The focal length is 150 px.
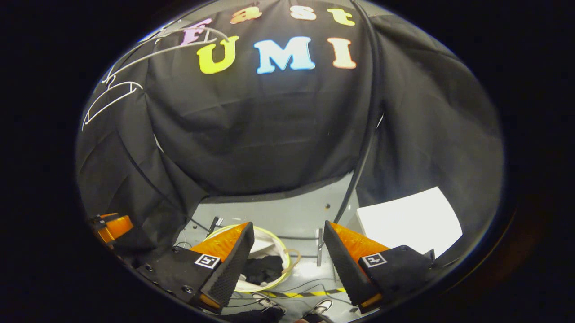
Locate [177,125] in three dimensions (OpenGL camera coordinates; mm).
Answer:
(-789, 315, -749)

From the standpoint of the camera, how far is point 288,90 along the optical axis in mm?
714

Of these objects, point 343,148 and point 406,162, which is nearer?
point 406,162

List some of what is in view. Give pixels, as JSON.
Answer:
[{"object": "hamper", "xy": [269, 244]}, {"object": "white box", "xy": [409, 222]}]

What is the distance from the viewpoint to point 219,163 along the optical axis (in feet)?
3.193

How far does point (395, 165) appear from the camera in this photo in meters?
0.730

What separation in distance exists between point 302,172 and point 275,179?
0.221 m

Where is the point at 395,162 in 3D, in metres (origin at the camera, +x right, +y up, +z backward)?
(0.675, 0.017, -0.727)

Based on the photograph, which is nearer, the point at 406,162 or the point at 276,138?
the point at 406,162

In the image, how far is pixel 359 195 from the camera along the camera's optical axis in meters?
1.103

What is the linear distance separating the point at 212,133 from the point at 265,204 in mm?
786

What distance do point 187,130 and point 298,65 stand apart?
860mm

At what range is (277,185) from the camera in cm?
117.3

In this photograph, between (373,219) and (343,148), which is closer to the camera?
(373,219)

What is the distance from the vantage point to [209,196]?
1.212 metres

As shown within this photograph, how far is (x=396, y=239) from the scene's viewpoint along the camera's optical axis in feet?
0.965

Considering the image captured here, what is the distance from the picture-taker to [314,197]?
119.3cm

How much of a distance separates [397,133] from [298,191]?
0.955 m
